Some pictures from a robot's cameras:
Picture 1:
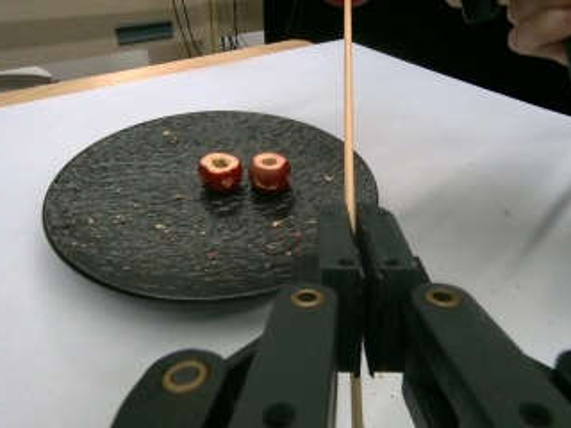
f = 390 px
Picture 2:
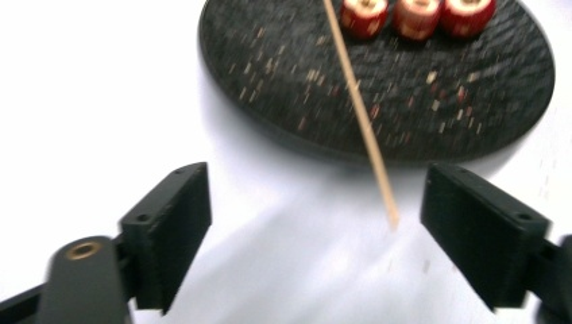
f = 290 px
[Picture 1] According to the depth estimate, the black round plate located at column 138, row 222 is 0.24 m from the camera.
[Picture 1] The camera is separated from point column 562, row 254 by 0.25 m.
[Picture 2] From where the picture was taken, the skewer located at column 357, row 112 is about 0.16 m away.
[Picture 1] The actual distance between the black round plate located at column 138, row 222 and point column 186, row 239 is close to 0.03 m.
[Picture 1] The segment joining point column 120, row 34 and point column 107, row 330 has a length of 1.39 m.
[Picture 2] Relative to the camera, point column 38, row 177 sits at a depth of 0.15 m.
